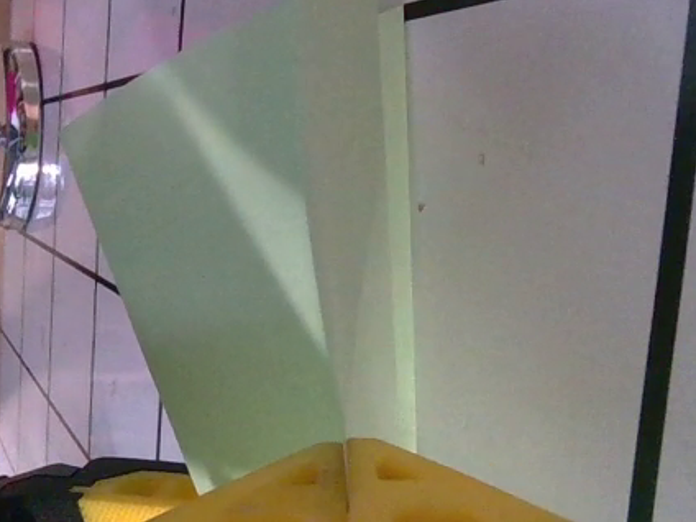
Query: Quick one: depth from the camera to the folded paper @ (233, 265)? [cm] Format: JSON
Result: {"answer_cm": 13.5}
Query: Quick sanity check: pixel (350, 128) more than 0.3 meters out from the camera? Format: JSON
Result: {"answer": false}
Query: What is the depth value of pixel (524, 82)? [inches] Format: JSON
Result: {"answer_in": 4.7}
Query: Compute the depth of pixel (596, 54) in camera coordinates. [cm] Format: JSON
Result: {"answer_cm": 10.7}
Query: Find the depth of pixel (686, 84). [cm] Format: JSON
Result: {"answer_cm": 9.5}
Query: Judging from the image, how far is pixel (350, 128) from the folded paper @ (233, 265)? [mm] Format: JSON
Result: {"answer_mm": 37}
